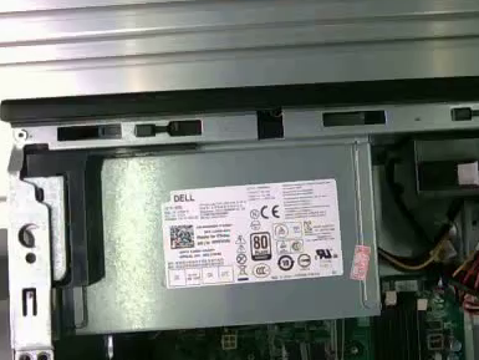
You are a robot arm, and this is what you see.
* **the power-supply box tip-to-tip length (millimeters):** 118
* **the power-supply box grasp width (millimeters):** 76
* **sensor-to-power-supply box distance (millimeters):** 215
